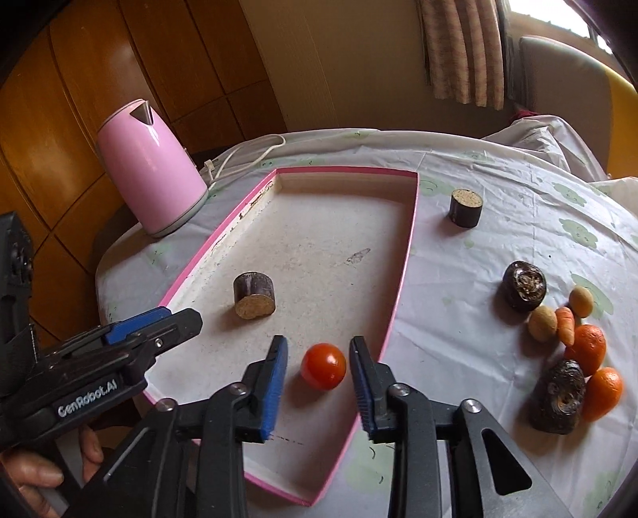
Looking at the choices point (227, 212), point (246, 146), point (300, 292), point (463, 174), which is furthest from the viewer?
point (246, 146)

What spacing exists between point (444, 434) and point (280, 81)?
180.3cm

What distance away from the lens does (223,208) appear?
348 mm

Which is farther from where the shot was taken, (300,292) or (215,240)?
(215,240)

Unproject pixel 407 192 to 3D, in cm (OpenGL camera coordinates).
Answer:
(9.9, 9.4, -24.6)

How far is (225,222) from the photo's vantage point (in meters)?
0.251

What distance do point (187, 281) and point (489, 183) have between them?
1.228 feet

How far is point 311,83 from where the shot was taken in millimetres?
1135

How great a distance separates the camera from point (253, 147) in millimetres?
502

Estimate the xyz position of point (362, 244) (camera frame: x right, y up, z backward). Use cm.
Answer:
(4.1, 3.1, -22.3)

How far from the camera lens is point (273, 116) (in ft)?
4.616

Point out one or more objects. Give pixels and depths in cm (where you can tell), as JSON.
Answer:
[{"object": "pink tray", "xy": [398, 273]}, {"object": "orange", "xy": [590, 349]}, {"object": "round table", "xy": [499, 191], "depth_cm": 23.1}]

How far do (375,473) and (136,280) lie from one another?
1.250 feet

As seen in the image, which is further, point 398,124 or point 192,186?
point 398,124

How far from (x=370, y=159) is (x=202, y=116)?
47.34 inches

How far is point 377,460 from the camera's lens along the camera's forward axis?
11.2 cm

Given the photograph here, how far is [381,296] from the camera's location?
18.3 centimetres

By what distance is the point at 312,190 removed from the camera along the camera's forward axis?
0.982ft
